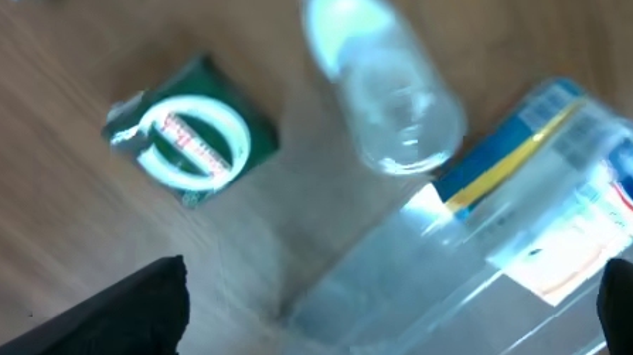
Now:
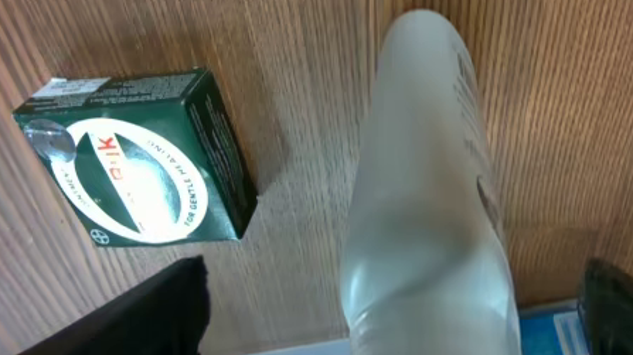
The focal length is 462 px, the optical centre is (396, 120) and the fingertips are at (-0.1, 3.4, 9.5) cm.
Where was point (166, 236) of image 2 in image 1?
[230, 173]
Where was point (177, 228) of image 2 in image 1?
[235, 163]
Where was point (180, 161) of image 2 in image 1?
[217, 111]
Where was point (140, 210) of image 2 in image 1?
[208, 158]
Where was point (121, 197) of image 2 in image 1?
[192, 154]
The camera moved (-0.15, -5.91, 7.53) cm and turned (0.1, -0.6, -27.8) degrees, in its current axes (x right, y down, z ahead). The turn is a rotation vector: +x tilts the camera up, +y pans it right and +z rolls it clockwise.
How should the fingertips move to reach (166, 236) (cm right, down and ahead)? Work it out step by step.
In image 1: (230, 173)
Lens distortion: small
Corrected for the turn = (230, 173) rotated by (-0.1, 0.6, 27.8) degrees = (230, 91)
Disparity in y = 91 - 236 = -145 px
Pixels from centre = 91 - 120 = -29 px
Depth = (focal length * move down - pixels from centre * move ahead) / disparity = (462 * (-5.91) - (-29) * 7.53) / (-145) = (-2730.42 - (-218.37)) / (-145) = -2512.05 / (-145) = 17.3 cm
Right of the camera = (x - centre x) * depth / focal length = (166 - 396) * 17.3 / 462 = -8.6 cm
Down from the camera = (y - centre y) * depth / focal length = (236 - 120) * 17.3 / 462 = 4.3 cm
From the fingertips = (right, down, depth) - fingertips = (-8.6, 4.3, 17.3) - (-0.1, 3.4, 9.5) = (-8.5, 0.9, 7.8) cm
Would the fingertips close on that exact spot? no
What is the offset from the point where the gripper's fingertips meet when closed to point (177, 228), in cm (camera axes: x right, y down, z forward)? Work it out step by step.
In image 1: (235, 163)
Lens distortion: small
Corrected for the turn = (235, 163) rotated by (-0.1, 0.6, 27.8) degrees = (239, 85)
Disparity in y = 85 - 228 = -143 px
Pixels from centre = 85 - 120 = -35 px
Depth = (focal length * move down - pixels from centre * move ahead) / disparity = (462 * (-5.91) - (-35) * 7.53) / (-143) = (-2730.42 - (-263.55)) / (-143) = -2466.87 / (-143) = 17.3 cm
Right of the camera = (x - centre x) * depth / focal length = (177 - 396) * 17.3 / 462 = -8.2 cm
Down from the camera = (y - centre y) * depth / focal length = (228 - 120) * 17.3 / 462 = 4.0 cm
From the fingertips = (right, down, depth) - fingertips = (-8.2, 4.0, 17.3) - (-0.1, 3.4, 9.5) = (-8.1, 0.6, 7.8) cm
Would the fingertips close on that exact spot? no
